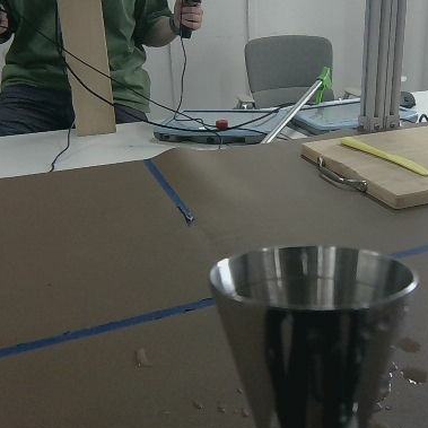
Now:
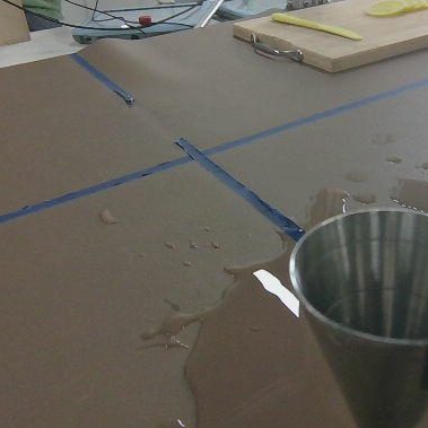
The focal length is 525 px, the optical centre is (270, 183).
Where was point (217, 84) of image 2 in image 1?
[277, 209]
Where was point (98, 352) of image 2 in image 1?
out of view
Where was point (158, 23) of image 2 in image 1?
[233, 128]
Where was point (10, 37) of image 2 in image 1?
[98, 128]
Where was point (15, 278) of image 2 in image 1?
[37, 421]
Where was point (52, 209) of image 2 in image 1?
[91, 339]
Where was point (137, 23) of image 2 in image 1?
[213, 126]
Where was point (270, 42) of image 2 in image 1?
[336, 168]
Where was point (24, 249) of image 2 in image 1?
[54, 384]
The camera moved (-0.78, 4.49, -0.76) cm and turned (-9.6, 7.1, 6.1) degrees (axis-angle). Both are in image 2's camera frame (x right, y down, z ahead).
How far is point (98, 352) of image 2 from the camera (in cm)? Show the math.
In image 1: out of view, so can't triangulate
Estimated depth: about 25.6 cm
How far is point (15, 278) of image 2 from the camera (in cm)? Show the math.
In image 1: (37, 421)
Lens distortion: small
Without the rotation = (37, 421) rotated by (9.6, -7.1, -6.1) degrees = (-5, 359)
Disparity in y = 359 - 278 = 81 px
Pixels from centre = 359 - 183 = 176 px
Depth = (focal length * move down - pixels from centre * move ahead) / disparity = (525 * 4.49 - 176 * (-0.76)) / 81 = (2357.25 - (-133.76)) / 81 = 2491.01 / 81 = 30.8 cm
